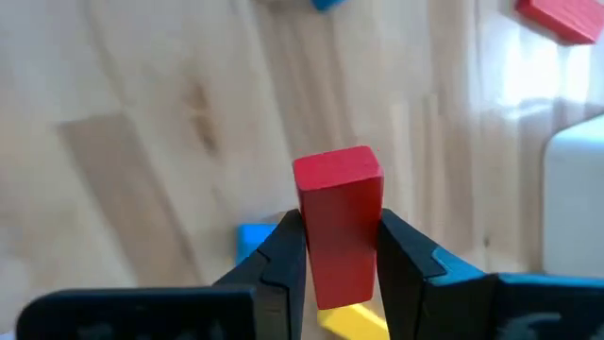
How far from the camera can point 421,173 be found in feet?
0.899

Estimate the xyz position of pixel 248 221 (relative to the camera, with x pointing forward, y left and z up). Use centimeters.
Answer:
(23.4, 4.5, -3.8)

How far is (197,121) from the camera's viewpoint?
8.04 inches

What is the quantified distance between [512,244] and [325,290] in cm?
32.3

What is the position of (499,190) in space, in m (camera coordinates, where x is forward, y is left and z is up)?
(0.312, -0.197, -0.020)

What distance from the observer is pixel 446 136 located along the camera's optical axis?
273 mm

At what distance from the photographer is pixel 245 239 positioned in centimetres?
21.5

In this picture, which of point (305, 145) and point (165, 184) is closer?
point (165, 184)

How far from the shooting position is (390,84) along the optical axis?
242mm

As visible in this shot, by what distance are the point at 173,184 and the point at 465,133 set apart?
25.1 centimetres

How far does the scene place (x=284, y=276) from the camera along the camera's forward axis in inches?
2.49

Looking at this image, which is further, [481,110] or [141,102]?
[481,110]

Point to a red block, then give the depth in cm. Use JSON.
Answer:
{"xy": [337, 204], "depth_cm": 8.7}

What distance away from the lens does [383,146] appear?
0.836ft

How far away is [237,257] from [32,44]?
17.9 centimetres

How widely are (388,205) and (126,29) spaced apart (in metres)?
0.231

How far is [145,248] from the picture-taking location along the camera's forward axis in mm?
214
